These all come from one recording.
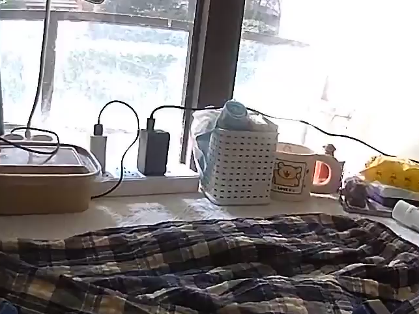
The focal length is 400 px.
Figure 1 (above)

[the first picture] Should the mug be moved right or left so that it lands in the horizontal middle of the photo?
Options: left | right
left
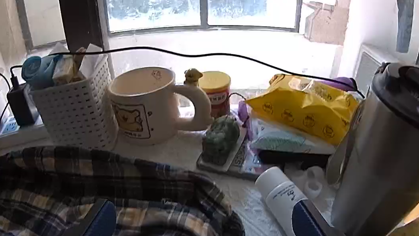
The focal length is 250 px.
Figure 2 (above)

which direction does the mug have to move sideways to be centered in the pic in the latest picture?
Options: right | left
right
